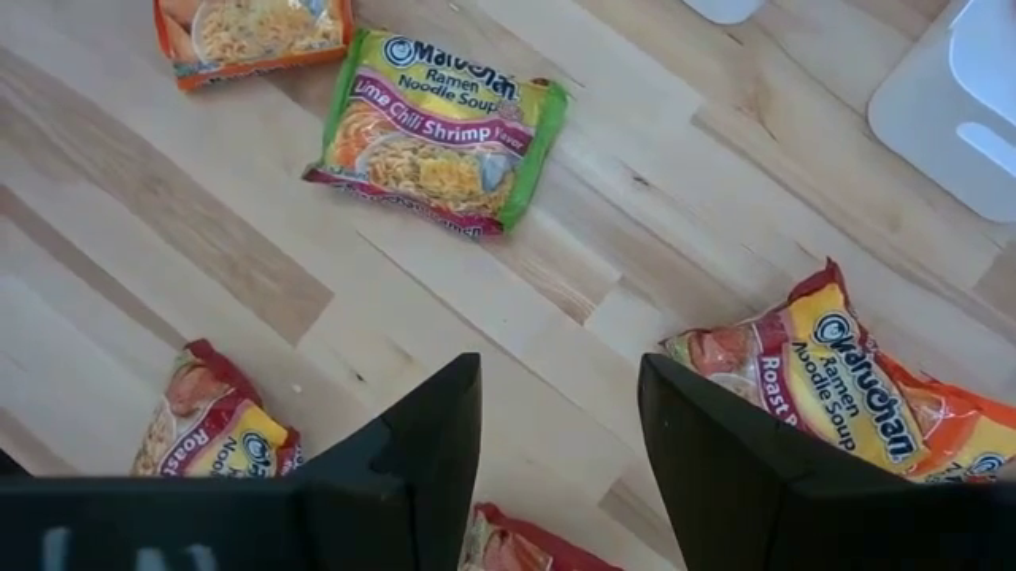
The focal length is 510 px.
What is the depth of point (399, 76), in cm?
33.2
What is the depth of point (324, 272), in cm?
35.4
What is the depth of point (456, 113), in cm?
32.8
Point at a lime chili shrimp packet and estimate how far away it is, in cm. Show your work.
Location: (437, 135)
Edges: (334, 97), (542, 169)
Size in the image = √((542 − 334)² + (169 − 97)²) = 220 px
Actual size ≈ 14.5 cm
Distance from the camera = focal length × actual size ÷ size in the image = 510 × 14.5 ÷ 220 = 33.6 cm
